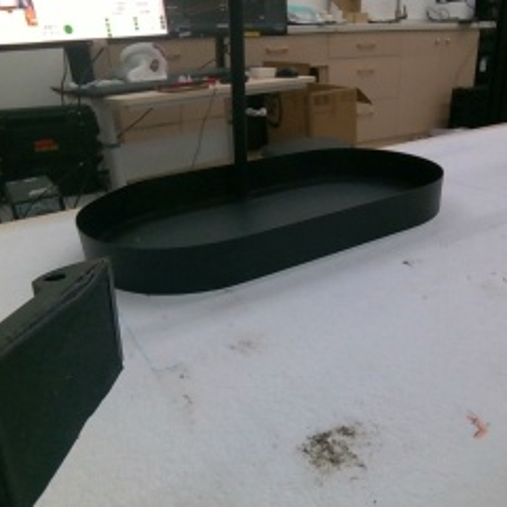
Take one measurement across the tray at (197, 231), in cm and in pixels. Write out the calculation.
True size: about 25.2 cm
Edge pixels: (86, 251), (439, 188)
Size in pixels = sqrt((439 - 86)^2 + (251 - 188)^2) = 359 px
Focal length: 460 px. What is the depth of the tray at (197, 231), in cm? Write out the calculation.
Depth = focal length * true size / size in pixels = 460 * 25.2 / 359 = 32.3 cm
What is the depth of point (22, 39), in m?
1.404
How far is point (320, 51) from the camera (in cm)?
275.7
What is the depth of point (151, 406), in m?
0.187
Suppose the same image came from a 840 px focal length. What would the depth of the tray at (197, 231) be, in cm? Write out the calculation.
Depth = focal length * true size / size in pixels = 840 * 25.2 / 359 = 59.0 cm
